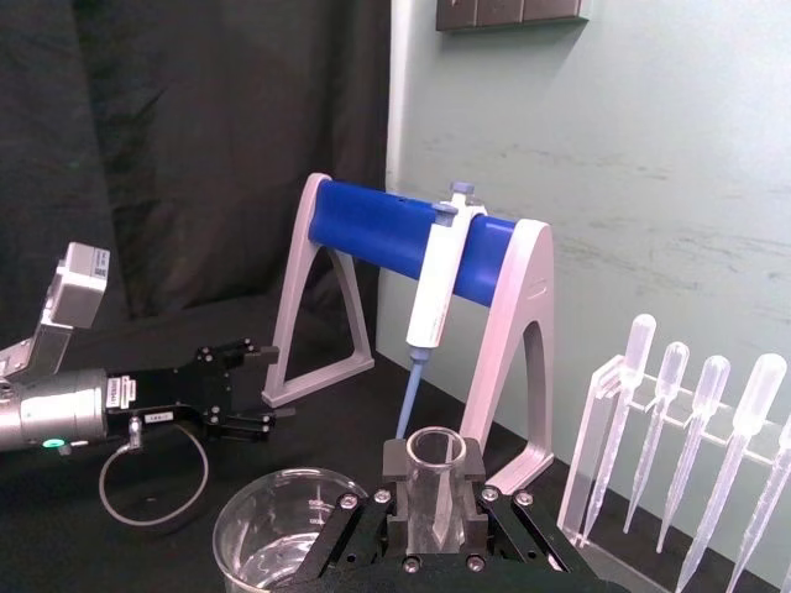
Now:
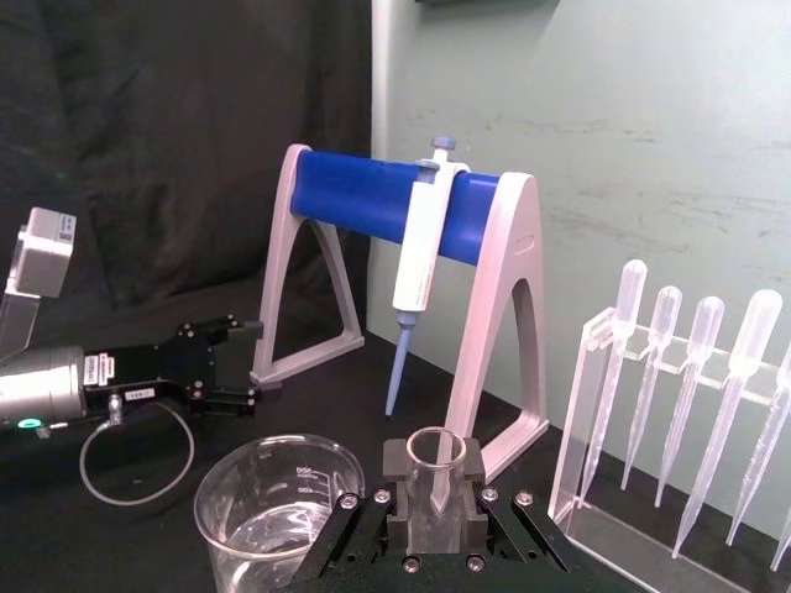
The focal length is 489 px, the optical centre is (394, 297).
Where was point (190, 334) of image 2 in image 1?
[209, 358]
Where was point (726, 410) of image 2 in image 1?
[728, 467]
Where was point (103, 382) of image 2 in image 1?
[124, 405]
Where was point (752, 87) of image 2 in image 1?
[765, 132]
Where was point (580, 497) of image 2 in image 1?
[583, 535]
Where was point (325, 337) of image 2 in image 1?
[336, 358]
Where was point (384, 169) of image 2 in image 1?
[403, 206]
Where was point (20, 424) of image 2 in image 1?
[45, 444]
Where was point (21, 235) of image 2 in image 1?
[60, 269]
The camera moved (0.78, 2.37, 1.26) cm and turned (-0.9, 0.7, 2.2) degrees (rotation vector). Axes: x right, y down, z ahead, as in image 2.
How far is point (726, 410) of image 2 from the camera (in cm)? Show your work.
Match in image 1: (728, 467)
Lens distortion: small
Without the rotation = (728, 467) rotated by (0.9, -0.7, -2.2) degrees = (724, 444)
Parallax in y = 444 - 410 = 34 px
Pixels from centre = 444 - 297 = 147 px
Depth = (focal length × move down - pixels from centre × move ahead) / parallax = (489 × 2.37 - 147 × 1.26) / 34 = (1158.93 - 185.22) / 34 = 973.71 / 34 = 28.6 cm
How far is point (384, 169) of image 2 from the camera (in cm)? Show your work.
Match in image 1: (403, 206)
Lens distortion: small
Without the rotation = (403, 206) rotated by (0.9, -0.7, -2.2) degrees = (393, 198)
Parallax in y = 198 - 169 = 29 px
Pixels from centre = 198 - 297 = -99 px
Depth = (focal length × move down - pixels from centre × move ahead) / parallax = (489 × 2.37 - (-99) × 1.26) / 29 = (1158.93 - (-124.74)) / 29 = 1283.67 / 29 = 44.3 cm
